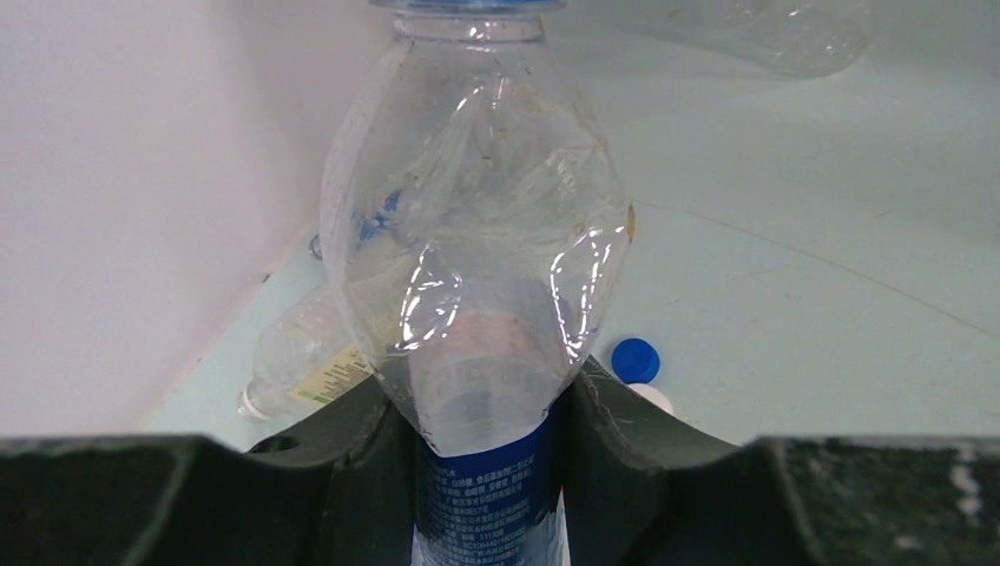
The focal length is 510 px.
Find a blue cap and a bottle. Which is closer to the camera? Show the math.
Blue cap: pixel (633, 356), depth ≈ 33.3 cm
Bottle: pixel (477, 229), depth ≈ 9.0 cm
Comparison: 9.0 < 33.3
Answer: bottle
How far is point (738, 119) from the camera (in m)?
0.39
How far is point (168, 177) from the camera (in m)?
0.56
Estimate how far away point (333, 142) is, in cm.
64.4
